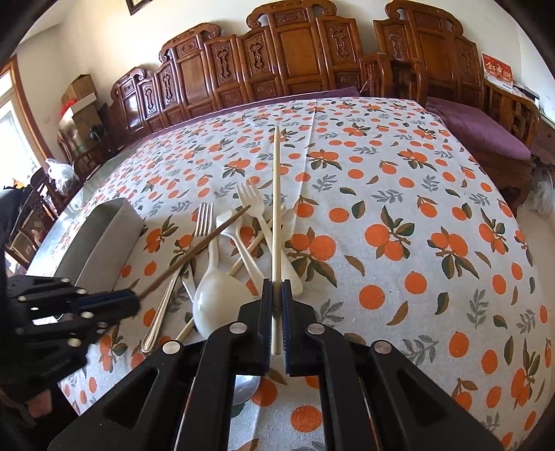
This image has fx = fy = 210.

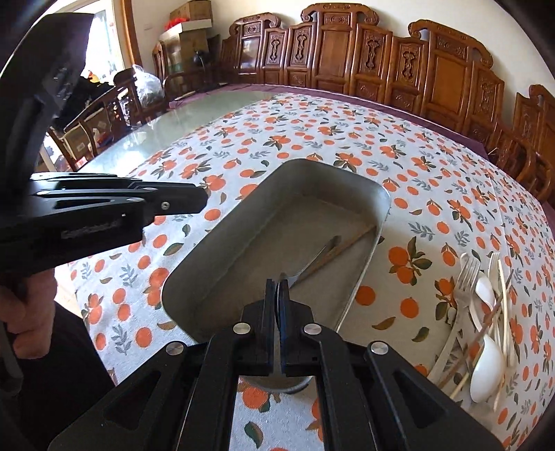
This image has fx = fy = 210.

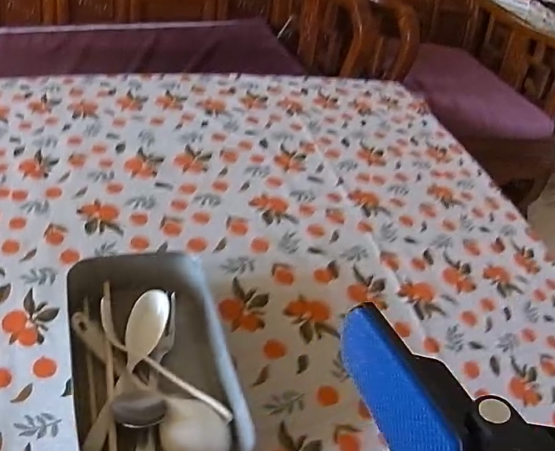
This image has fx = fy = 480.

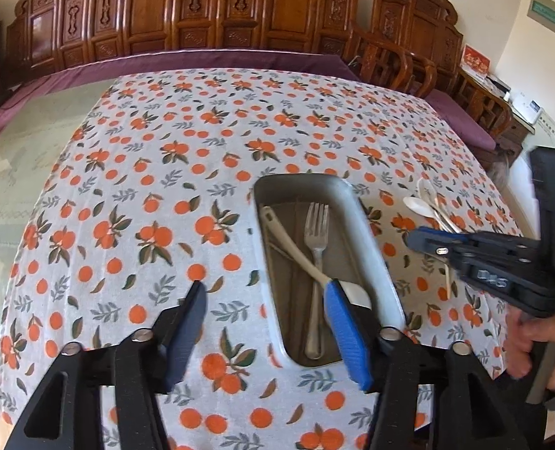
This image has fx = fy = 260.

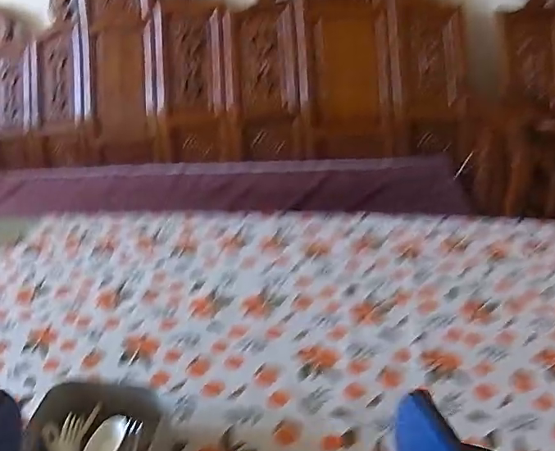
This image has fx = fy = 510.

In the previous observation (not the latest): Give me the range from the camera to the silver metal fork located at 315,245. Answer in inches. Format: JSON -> {"result_in": 11.6}
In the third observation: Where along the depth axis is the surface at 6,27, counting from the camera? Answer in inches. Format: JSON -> {"result_in": 45.0}
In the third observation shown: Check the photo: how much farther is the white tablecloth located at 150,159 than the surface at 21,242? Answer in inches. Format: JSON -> {"result_in": 6.1}
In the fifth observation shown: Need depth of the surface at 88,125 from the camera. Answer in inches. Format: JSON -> {"result_in": 61.7}
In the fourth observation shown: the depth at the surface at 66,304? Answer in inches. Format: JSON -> {"result_in": 8.2}
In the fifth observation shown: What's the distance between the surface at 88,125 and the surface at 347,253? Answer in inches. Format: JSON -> {"result_in": 45.6}
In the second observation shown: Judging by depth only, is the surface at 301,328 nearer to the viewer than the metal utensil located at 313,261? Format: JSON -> {"result": true}
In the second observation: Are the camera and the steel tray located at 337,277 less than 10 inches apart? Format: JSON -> {"result": true}
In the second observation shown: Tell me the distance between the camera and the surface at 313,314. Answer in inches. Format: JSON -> {"result_in": 6.8}
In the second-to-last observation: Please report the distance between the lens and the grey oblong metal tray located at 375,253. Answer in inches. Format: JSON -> {"result_in": 10.1}
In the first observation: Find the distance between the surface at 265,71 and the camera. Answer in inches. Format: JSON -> {"result_in": 38.3}
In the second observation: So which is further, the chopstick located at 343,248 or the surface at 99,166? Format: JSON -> {"result": "surface at 99,166"}
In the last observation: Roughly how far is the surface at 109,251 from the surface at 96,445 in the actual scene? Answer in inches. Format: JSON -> {"result_in": 17.1}
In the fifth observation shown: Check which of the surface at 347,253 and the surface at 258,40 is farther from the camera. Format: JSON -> {"result": "surface at 258,40"}
